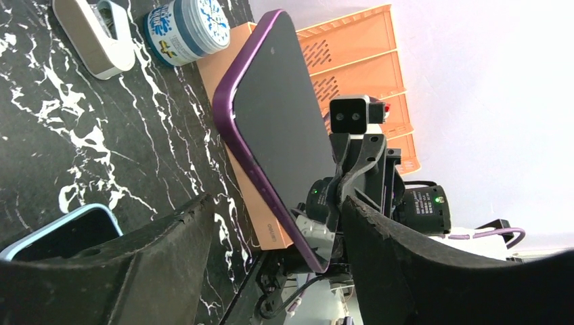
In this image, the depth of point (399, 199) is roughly 33.2 centimetres.
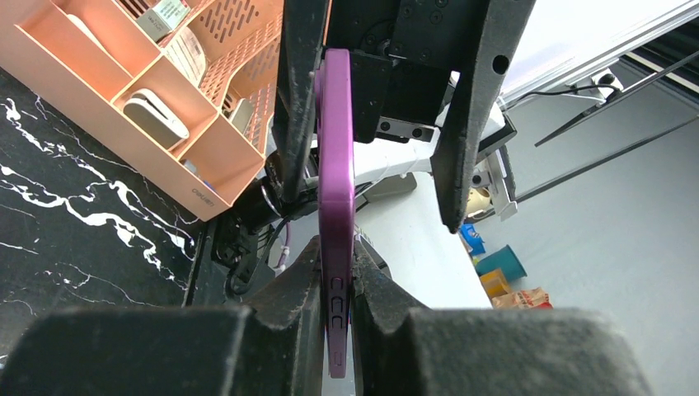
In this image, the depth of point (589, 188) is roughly 245.9 centimetres.
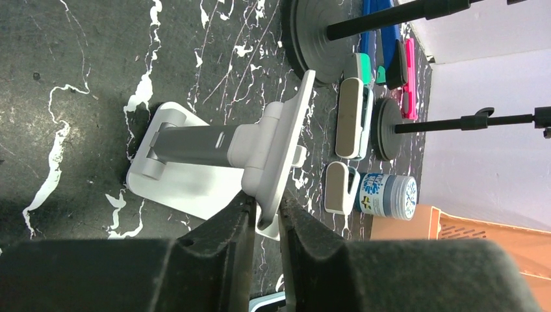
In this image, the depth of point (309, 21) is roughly 28.5 centimetres.
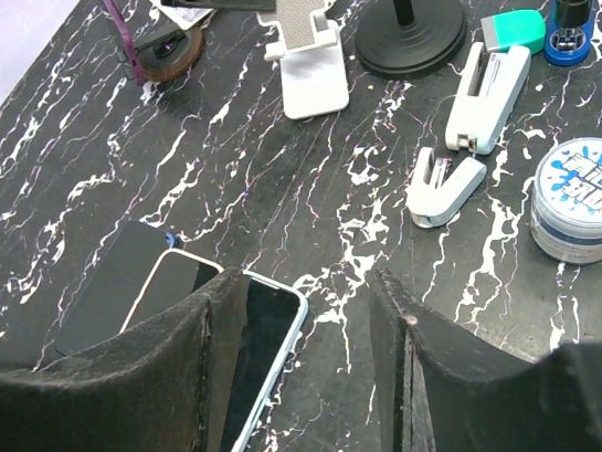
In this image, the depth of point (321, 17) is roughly 43.8 centimetres.
